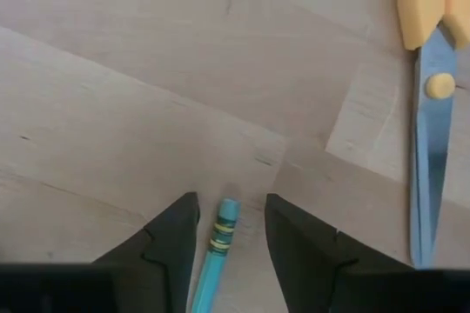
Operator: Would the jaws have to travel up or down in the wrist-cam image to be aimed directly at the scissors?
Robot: up
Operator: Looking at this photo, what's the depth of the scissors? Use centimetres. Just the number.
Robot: 10
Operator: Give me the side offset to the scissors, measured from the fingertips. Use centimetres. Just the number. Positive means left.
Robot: -7
